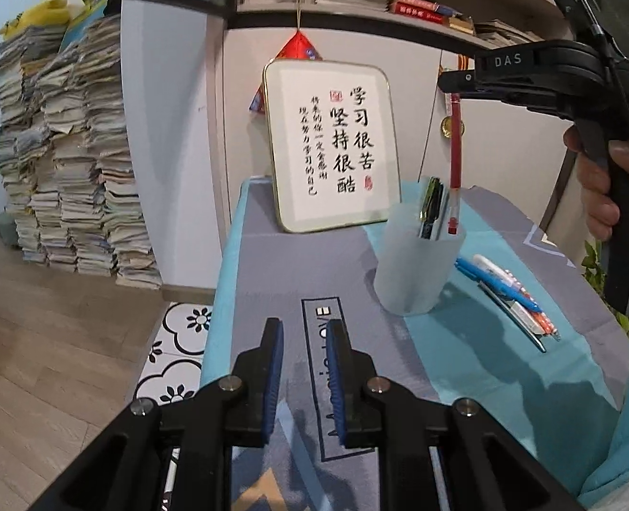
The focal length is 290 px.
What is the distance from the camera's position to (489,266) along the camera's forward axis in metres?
0.325

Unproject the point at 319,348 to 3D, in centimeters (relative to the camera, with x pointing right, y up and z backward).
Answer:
(0.4, -8.1, -24.7)

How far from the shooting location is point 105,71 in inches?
20.64

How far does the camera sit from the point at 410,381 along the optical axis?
0.730ft

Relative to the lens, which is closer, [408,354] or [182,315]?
[408,354]

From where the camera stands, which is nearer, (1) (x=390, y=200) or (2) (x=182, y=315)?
(1) (x=390, y=200)

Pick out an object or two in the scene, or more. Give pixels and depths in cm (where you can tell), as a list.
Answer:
- red pen [454, 158]
- frosted white pen cup [416, 267]: 24.5 cm
- framed calligraphy board [333, 148]: 37.6 cm
- black pen [431, 208]: 26.9 cm

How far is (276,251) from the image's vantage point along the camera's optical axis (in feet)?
1.151

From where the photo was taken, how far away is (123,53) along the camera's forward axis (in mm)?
453

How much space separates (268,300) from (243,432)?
224 mm

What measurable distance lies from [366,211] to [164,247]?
0.658 m

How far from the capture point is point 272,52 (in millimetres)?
545

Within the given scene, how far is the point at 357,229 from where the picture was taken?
404mm

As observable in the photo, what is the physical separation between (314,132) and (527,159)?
74.6cm

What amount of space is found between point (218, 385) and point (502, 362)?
279 millimetres

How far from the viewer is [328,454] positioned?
6.68 inches

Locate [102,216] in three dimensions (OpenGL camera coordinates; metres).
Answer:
(-0.744, 0.138, -0.821)
